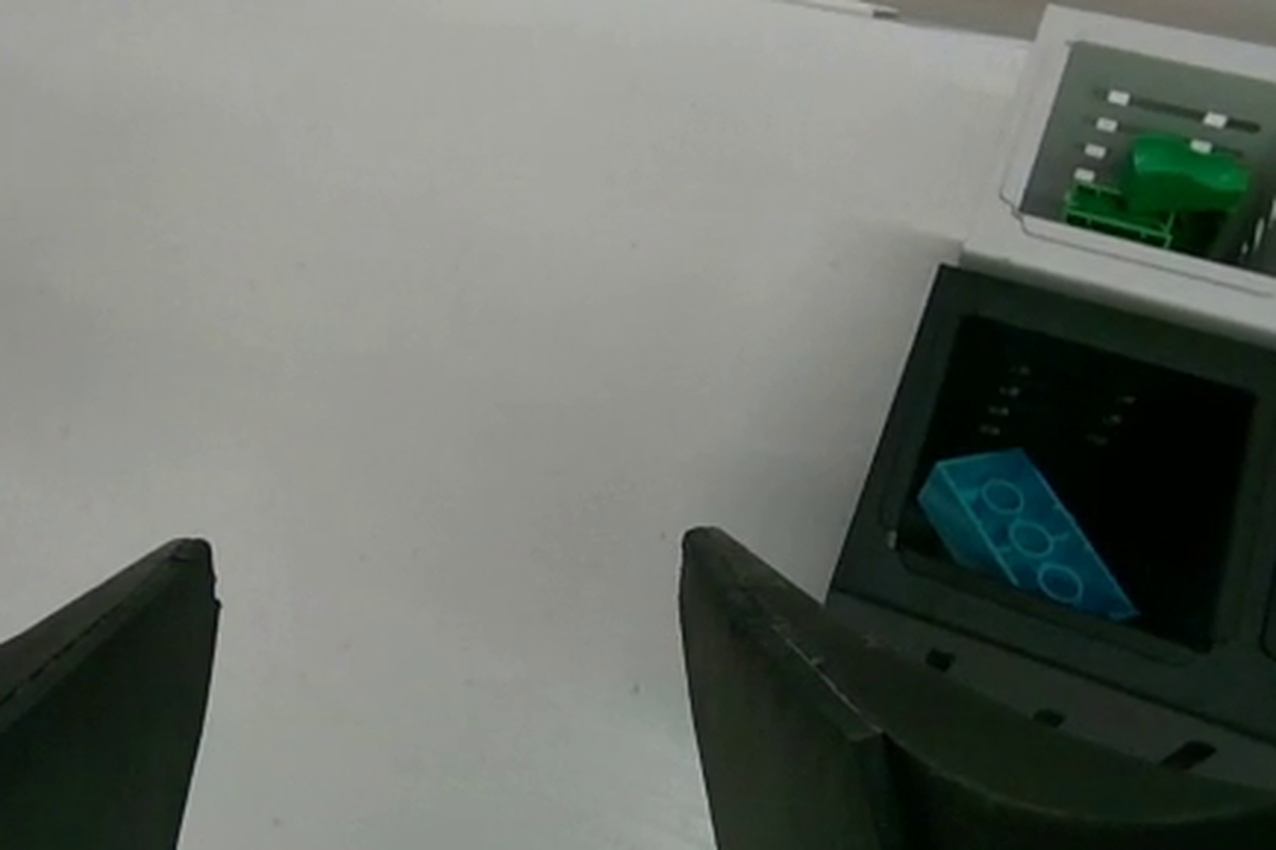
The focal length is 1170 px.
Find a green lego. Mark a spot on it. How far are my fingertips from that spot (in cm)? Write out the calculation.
Where the fingertips would meet: at (447, 558), depth ≈ 14.9 cm
Green lego: at (1171, 177), depth ≈ 35.1 cm
Ahead = object depth - fingertip depth = 35.1 - 14.9 = 20.2 cm
Right of the fingertips ≈ 21.4 cm
Down from the fingertips ≈ -8.9 cm
Distance = sqrt(ahead^2 + right^2 + down^2) = sqrt(20.2^2 + 21.4^2 + (-8.9)^2) = 30.7 cm
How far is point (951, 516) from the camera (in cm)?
36.0
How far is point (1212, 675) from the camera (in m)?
0.27
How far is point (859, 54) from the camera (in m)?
0.55
